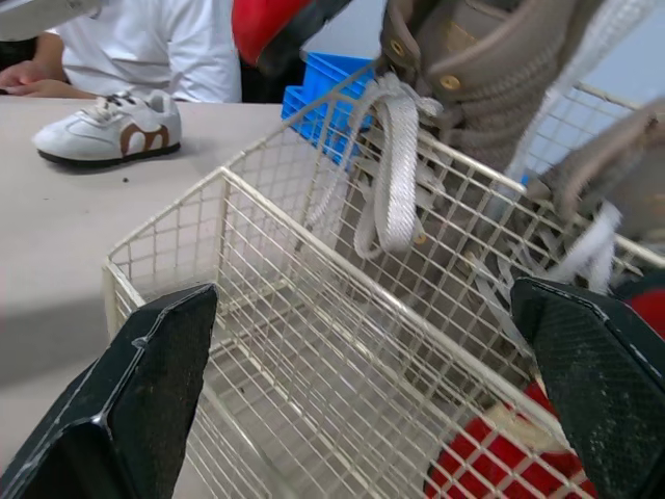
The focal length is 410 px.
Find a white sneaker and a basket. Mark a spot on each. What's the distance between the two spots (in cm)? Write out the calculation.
White sneaker: at (123, 129), depth ≈ 44.8 cm
Basket: at (315, 411), depth ≈ 26.9 cm
Difference in the image plane ≈ 32.8 cm
Depth difference = 44.8 − 26.9 = 17.9 cm
Distance = √(difference in the image plane² + depth difference²) = √(32.8² + 17.9²) = 37.4 cm
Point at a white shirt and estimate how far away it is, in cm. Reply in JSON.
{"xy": [139, 46], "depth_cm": 84.5}
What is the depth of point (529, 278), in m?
0.094
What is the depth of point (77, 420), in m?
0.055
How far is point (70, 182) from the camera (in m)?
0.415
